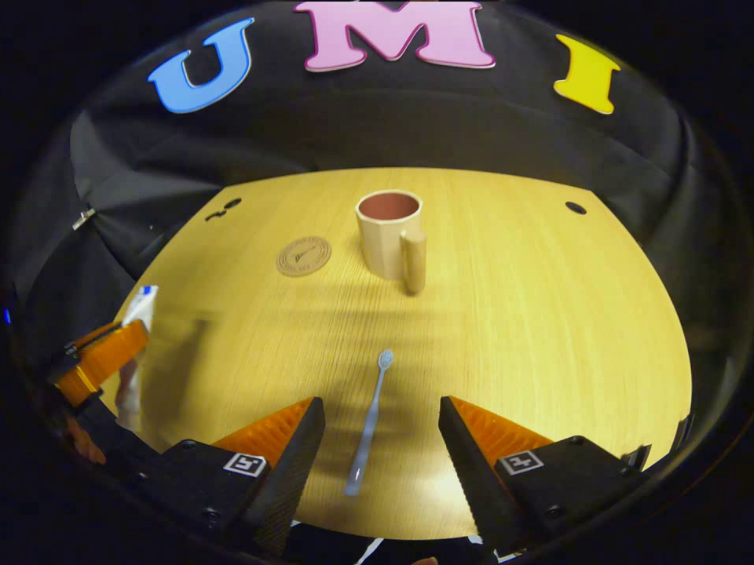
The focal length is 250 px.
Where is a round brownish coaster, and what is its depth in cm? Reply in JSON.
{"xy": [302, 257], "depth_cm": 38.1}
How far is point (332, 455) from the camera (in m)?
0.190
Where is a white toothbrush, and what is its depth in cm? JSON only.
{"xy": [382, 363], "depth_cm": 25.0}
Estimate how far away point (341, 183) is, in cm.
54.4
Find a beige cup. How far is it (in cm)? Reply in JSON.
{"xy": [393, 238], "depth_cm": 27.5}
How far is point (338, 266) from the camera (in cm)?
35.7
